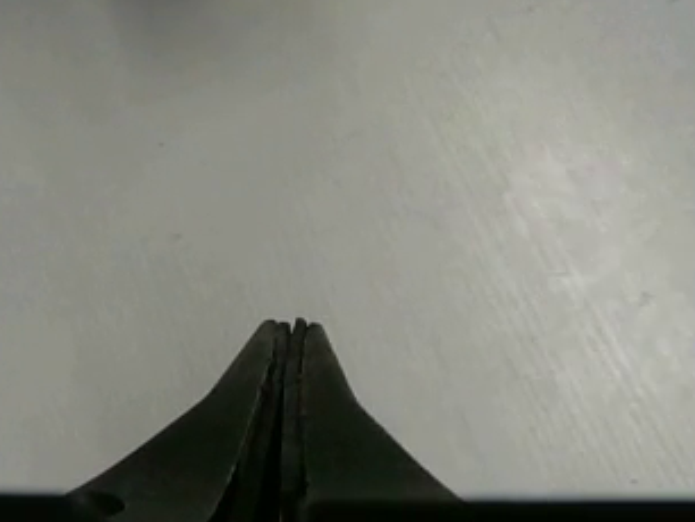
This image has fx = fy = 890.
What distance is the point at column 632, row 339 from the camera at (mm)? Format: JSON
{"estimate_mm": 313}
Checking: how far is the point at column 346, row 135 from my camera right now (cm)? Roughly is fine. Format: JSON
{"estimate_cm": 34}
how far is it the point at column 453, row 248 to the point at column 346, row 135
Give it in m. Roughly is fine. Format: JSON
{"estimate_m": 0.06}
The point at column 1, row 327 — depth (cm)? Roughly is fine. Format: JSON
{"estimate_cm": 34}
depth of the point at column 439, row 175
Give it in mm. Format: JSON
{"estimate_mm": 330}
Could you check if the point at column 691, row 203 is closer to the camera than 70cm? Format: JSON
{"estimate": true}
